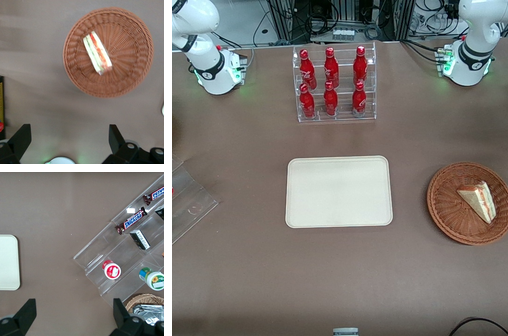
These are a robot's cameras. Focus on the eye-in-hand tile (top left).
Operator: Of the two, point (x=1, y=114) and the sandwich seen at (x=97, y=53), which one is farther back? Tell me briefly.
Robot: Farther: point (x=1, y=114)
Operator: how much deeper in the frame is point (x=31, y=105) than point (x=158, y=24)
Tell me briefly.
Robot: Looks like 12.6 cm.
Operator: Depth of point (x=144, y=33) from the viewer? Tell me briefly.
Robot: About 40.5 cm from the camera.
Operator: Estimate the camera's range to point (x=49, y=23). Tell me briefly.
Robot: 47.6 cm or so.
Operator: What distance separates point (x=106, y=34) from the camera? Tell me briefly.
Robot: Looks like 45.8 cm.
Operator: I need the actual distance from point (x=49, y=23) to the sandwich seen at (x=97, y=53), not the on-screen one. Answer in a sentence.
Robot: The distance is about 22.2 cm.
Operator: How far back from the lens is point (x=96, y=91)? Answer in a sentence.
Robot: Point (x=96, y=91) sits about 49.1 cm away.
